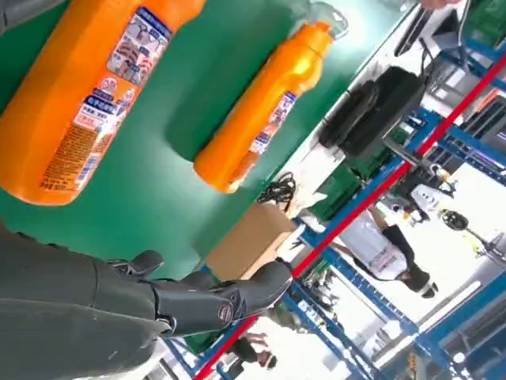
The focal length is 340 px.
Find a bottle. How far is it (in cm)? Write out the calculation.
Location: (290, 73)
Endpoints: (253, 82), (289, 110)
Apparent span = √((289 - 253)² + (110 - 82)²) = 46 px
Physical span ≈ 6.6 cm
Distance from the camera = focal length × physical span / apparent span = 340 × 6.6 / 46 = 48.8 cm
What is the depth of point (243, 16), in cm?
39.4
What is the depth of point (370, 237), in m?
2.551
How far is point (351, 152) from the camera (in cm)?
91.8
